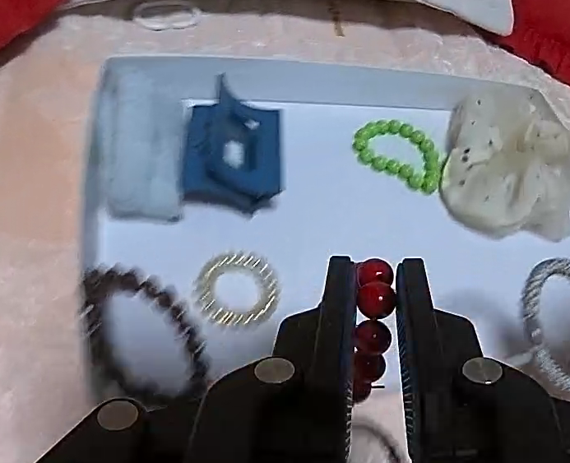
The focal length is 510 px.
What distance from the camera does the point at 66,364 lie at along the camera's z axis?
21.7 cm

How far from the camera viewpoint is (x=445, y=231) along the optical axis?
1.001ft

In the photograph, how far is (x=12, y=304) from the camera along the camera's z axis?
22.4cm

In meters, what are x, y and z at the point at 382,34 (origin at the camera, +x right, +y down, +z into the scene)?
(0.083, -0.174, 0.417)

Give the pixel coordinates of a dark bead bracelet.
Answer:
[144, 328]

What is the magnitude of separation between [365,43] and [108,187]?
262mm

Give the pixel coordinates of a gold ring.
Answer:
(238, 287)

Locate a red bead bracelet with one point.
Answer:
[374, 312]

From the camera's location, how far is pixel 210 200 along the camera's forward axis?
0.282 meters

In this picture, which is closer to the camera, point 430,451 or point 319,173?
point 430,451

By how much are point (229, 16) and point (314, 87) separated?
0.110m

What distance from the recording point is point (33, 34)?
0.974 ft

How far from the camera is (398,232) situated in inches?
11.67

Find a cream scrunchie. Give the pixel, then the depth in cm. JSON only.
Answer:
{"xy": [506, 164], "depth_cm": 30.6}

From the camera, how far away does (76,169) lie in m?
0.275

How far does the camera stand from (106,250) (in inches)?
9.94

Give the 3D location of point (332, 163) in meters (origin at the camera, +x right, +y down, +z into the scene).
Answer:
(0.030, -0.043, 0.316)

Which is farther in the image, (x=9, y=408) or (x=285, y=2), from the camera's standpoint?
(x=285, y=2)

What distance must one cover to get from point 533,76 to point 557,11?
0.308 ft

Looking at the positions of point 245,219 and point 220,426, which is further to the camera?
point 245,219

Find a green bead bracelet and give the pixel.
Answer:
(399, 155)

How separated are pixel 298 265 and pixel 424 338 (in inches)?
7.15
